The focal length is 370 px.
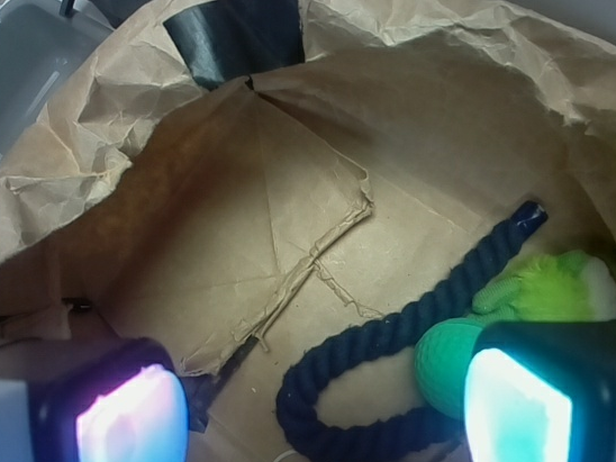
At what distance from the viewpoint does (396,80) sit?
0.531ft

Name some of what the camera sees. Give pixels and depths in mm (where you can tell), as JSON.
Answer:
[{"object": "green ball", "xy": [446, 365], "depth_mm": 142}, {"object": "crumpled brown paper bag", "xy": [437, 55], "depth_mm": 115}, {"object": "dark blue rope", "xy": [399, 344]}, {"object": "fuzzy lime-green plush toy", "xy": [551, 287], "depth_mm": 154}]

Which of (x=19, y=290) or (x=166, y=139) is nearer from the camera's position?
(x=19, y=290)

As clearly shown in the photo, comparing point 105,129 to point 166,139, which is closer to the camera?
point 105,129

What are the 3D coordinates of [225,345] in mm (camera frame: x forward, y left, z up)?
(187, 42, -58)

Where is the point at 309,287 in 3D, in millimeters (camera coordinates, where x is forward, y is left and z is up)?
(189, -1, -28)

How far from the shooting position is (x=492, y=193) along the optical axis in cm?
18.3

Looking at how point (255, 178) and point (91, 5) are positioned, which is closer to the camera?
point (255, 178)

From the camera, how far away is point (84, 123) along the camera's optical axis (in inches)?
4.21

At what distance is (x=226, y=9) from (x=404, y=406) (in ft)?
0.579

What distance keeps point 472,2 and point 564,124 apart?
0.164 feet

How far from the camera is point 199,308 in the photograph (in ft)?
0.631

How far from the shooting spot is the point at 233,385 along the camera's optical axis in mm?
185

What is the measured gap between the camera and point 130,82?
4.10 inches

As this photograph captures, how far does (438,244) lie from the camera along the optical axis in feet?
0.611

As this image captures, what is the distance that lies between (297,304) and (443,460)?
3.92 inches

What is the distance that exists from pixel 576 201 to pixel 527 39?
9.1cm

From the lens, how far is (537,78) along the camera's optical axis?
0.352 feet
